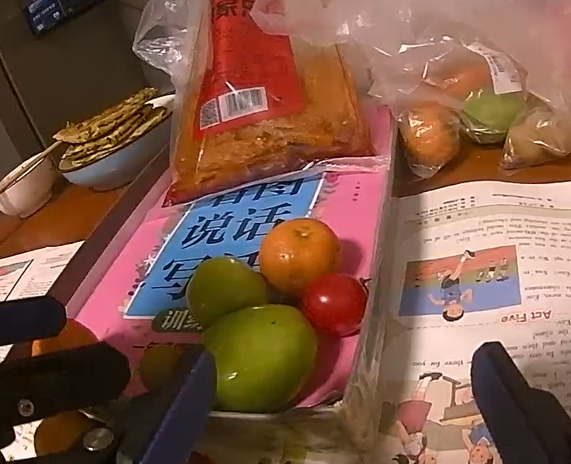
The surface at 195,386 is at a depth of 0.104 m.
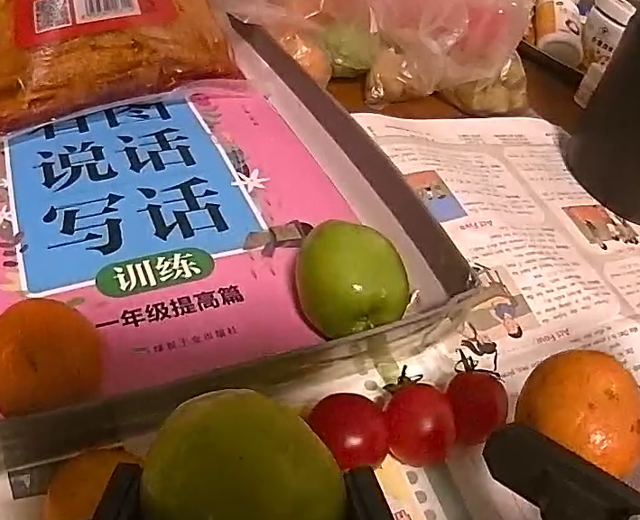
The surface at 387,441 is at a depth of 0.190 m.
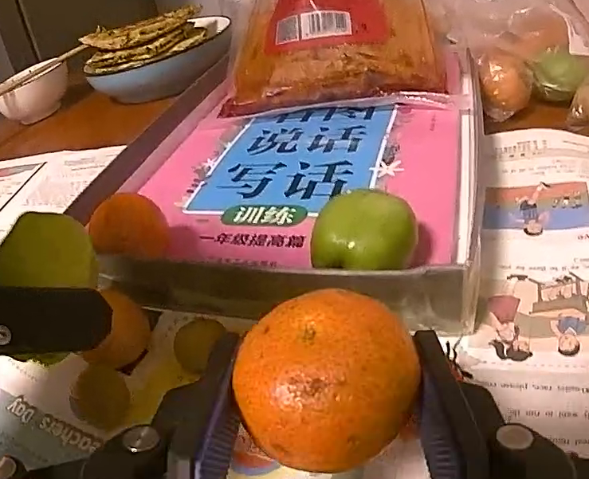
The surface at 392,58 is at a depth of 0.341 m.
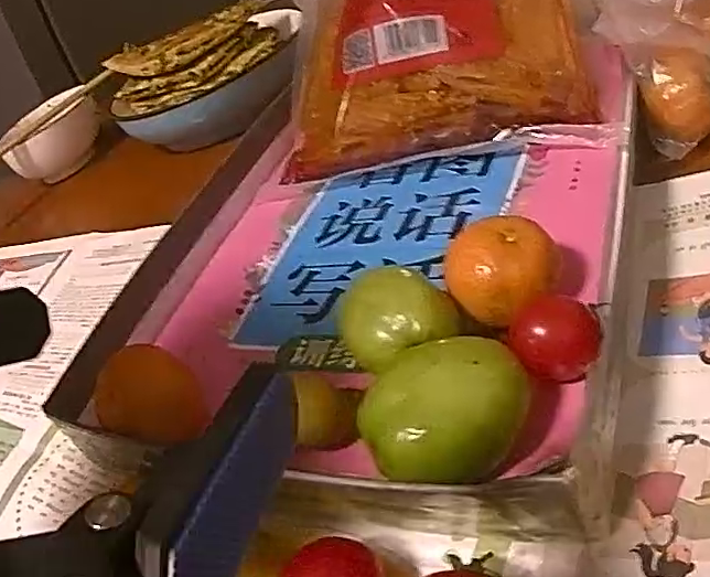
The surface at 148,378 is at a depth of 0.248 m.
